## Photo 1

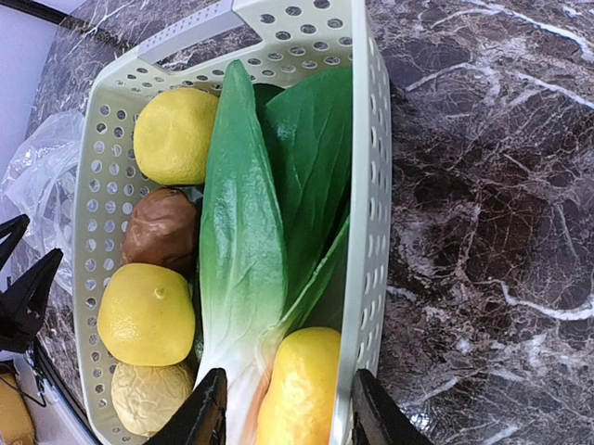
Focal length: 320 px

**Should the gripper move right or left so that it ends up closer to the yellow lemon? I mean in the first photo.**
left

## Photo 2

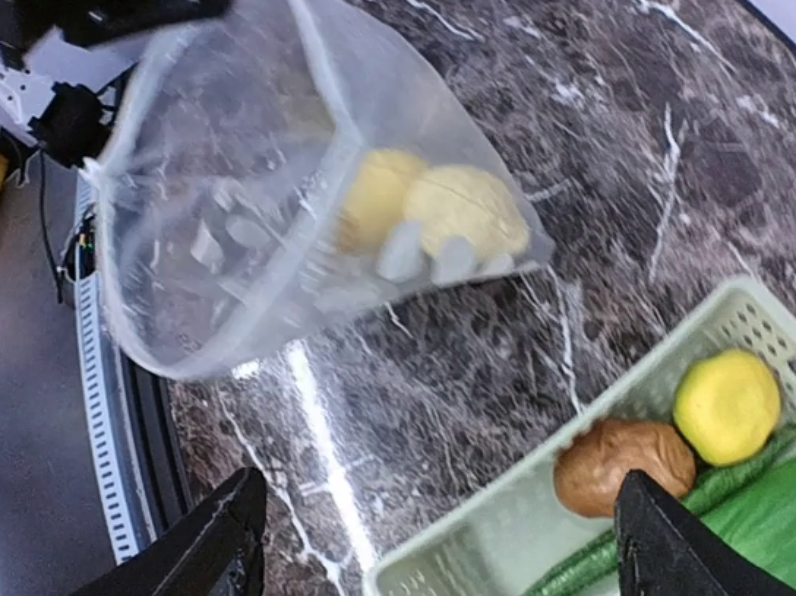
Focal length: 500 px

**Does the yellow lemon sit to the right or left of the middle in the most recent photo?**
right

